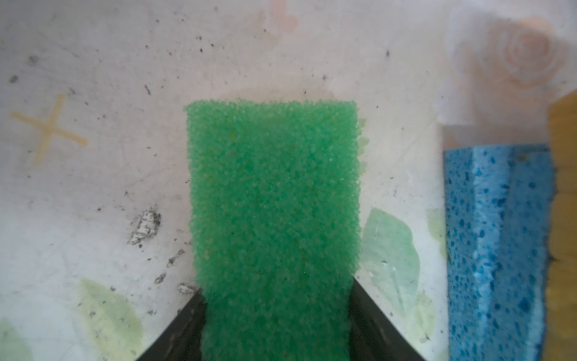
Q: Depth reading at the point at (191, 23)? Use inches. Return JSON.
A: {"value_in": 3.8}
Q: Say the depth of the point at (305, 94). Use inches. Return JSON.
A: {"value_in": 4.0}
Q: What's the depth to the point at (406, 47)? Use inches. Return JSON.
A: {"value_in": 4.1}
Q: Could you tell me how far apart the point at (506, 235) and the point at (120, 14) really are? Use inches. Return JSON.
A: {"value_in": 7.9}
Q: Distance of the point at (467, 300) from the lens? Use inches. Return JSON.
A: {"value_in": 3.9}
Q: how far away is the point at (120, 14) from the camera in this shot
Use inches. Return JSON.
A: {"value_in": 3.7}
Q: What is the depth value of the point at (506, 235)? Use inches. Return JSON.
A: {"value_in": 3.6}
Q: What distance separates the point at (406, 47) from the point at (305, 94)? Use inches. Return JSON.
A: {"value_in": 2.3}
